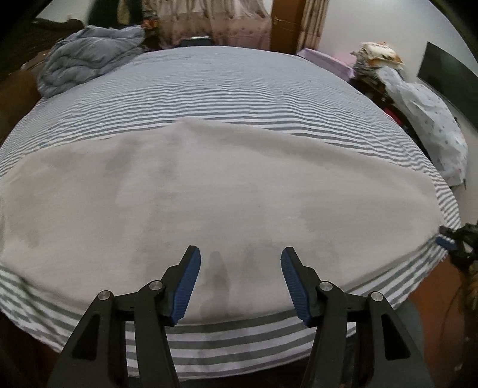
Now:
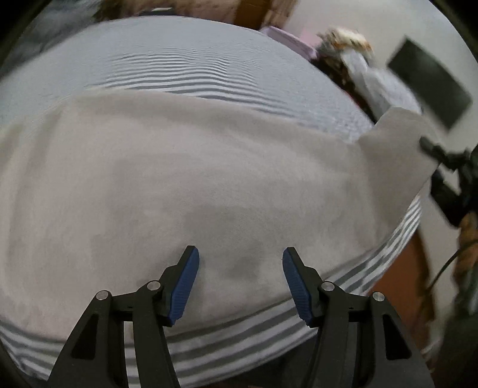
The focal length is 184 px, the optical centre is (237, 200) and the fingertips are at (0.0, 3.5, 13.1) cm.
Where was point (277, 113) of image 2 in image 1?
[347, 145]
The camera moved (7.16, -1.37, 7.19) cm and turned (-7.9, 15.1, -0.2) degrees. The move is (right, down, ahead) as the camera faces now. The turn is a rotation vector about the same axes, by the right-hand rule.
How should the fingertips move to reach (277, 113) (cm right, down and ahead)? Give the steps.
Same point in image 1: (347, 145)
Lens distortion: too large to triangulate
Depth ≈ 26.4 cm
Right of the camera ≈ 6.4 cm
Down from the camera ≈ -13.9 cm
Offset = (right, down, depth) − fingertips = (6.4, -13.9, 26.4) − (0.0, 3.5, 13.1) = (6.4, -17.4, 13.3) cm
Would the fingertips close on that exact spot? no
